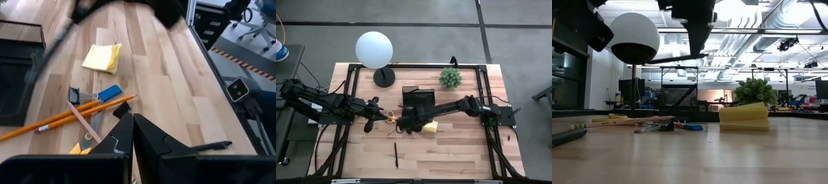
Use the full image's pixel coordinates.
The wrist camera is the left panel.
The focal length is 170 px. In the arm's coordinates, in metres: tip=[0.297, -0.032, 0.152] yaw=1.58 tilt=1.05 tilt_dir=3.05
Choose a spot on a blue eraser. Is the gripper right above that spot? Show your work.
Blue eraser: pixel (109, 93)
Where the gripper would land: (107, 179)
Gap right in the picture ≈ -0.006 m
Gap up in the picture ≈ 0.149 m
Picture right, in the arm's axes = (cos(yaw), sin(yaw)) = (cos(1.58), sin(1.58)) = (-0.009, 1.000)
Picture up, in the arm's axes = (-sin(yaw), cos(yaw)) = (-1.000, -0.009)
Move = gap right · picture right + gap up · picture up = -0.006 · (-0.009, 1.000) + 0.149 · (-1.000, -0.009) = (-0.149, -0.007) m
Target = tip + move = (0.297, -0.032) + (-0.149, -0.007) = (0.148, -0.039) m
Length of the move = √((-0.149)² + (-0.007)²) = 0.149 m
Lined up (within 0.02 m)? 0.149 ≥ 0.02, so no
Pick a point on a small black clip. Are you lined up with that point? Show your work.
Small black clip: pixel (73, 95)
Where the gripper would land: (107, 179)
Gap right in the picture ≈ -0.069 m
Gap up in the picture ≈ 0.134 m
Picture right, in the arm's axes = (cos(yaw), sin(yaw)) = (cos(1.58), sin(1.58)) = (-0.009, 1.000)
Picture up, in the arm's axes = (-sin(yaw), cos(yaw)) = (-1.000, -0.009)
Move = gap right · picture right + gap up · picture up = -0.069 · (-0.009, 1.000) + 0.134 · (-1.000, -0.009) = (-0.133, -0.070) m
Target = tip + move = (0.297, -0.032) + (-0.133, -0.070) = (0.164, -0.102) m
Length of the move = √((-0.133)² + (-0.070)²) = 0.150 m
Lined up (within 0.02 m)? 0.150 ≥ 0.02, so no
